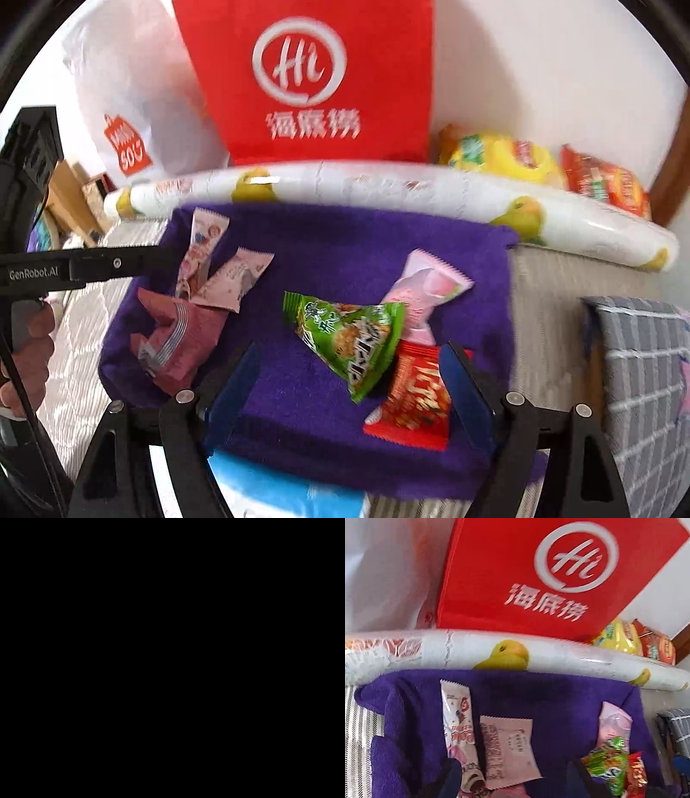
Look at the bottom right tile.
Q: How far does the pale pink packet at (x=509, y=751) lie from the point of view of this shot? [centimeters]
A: 18.0 cm
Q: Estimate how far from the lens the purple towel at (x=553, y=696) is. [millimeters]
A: 255 mm
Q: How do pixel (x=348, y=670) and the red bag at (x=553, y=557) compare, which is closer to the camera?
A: Pixel (x=348, y=670)
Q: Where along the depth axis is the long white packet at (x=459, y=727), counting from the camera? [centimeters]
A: 16.6 cm
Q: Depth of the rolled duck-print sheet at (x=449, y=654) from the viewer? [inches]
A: 7.2 in
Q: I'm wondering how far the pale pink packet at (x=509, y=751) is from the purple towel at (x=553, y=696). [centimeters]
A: 9.9 cm
